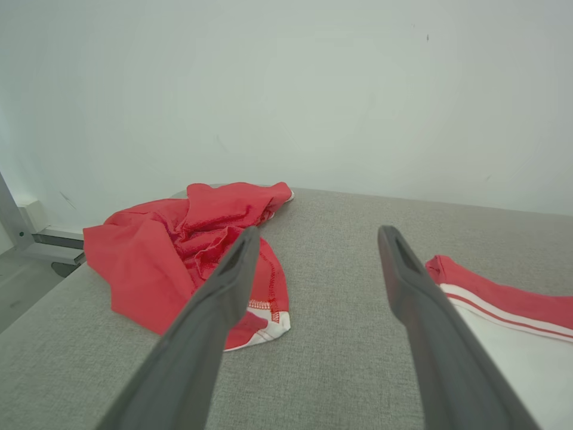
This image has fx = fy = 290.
Looking through the camera, the surface at (510,352) is about 0.191 m away.
Looking through the camera, the surface at (509,116) is about 0.513 m away.
Looking through the camera, the surface at (9,316) is about 0.770 m away.
Looking through the camera, the surface at (6,356) is about 0.242 m away.
Looking through the camera, the surface at (14,206) is about 0.783 m away.
Looking through the camera, the surface at (39,366) is about 0.231 m away.
From the viewpoint of this photo, the surface at (9,316) is 0.770 m away.
